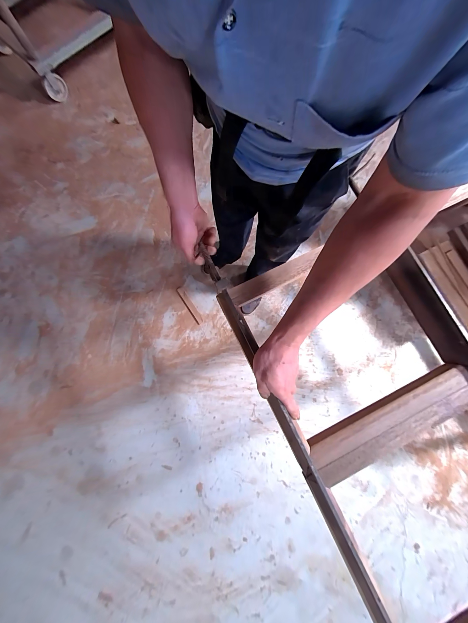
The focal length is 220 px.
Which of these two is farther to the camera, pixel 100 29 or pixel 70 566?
pixel 100 29

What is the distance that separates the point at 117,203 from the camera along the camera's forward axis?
1276mm

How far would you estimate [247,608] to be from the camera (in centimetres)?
93.0

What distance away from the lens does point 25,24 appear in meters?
1.340

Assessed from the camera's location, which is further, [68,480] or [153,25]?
[68,480]

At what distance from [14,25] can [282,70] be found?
186.7 cm

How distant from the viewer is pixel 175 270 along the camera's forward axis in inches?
48.17

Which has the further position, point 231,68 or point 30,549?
point 30,549

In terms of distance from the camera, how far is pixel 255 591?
947 mm

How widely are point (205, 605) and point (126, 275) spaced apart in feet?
4.978

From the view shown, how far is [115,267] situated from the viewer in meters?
1.204

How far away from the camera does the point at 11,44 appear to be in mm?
1246

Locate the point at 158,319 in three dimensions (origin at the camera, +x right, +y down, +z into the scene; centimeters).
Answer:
(-39.5, 4.0, 115.8)

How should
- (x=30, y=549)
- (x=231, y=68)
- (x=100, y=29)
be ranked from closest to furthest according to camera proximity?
(x=231, y=68), (x=30, y=549), (x=100, y=29)

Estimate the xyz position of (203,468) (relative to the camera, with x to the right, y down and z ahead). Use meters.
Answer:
(-0.140, 0.733, 1.026)

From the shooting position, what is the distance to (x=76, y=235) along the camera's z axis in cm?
124.5

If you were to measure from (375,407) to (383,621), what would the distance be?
30.0 cm

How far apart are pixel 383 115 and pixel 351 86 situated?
0.039 metres

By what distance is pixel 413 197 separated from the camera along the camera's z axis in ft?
0.727

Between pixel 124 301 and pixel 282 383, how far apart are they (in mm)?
1072

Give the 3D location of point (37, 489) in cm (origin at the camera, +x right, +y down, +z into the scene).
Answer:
(-84.4, 76.7, 95.0)

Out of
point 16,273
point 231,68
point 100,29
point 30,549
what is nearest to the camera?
point 231,68

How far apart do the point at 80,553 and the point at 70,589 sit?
115 millimetres
